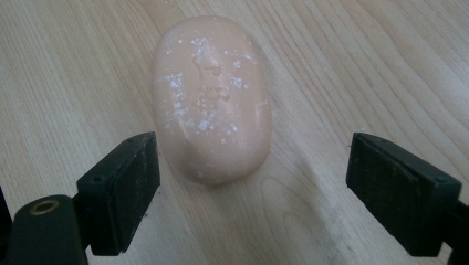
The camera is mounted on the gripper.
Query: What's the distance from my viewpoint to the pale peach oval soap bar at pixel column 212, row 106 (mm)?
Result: Roughly 110 millimeters
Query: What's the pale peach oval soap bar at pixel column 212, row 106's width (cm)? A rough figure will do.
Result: Roughly 5 centimeters
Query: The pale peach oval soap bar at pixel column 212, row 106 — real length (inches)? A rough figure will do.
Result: Roughly 3 inches
